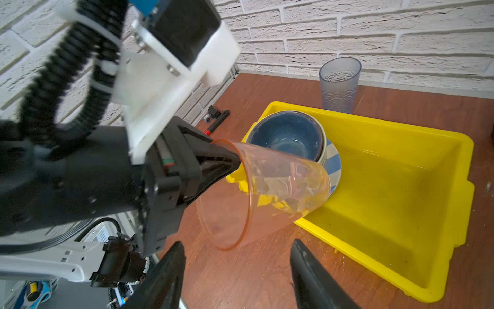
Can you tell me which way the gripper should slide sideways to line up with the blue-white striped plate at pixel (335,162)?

right

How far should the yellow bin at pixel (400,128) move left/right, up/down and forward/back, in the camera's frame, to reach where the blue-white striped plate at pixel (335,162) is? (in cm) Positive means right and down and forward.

[-8.7, 6.3, 5.8]

